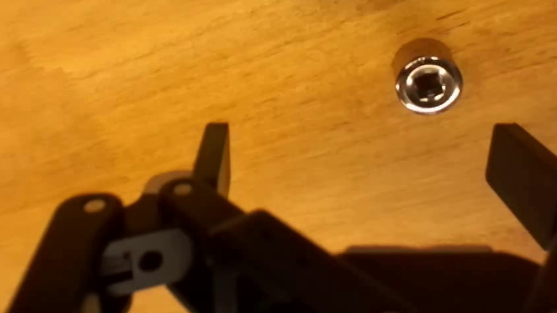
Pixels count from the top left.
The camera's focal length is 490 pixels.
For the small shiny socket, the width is 0.025 m.
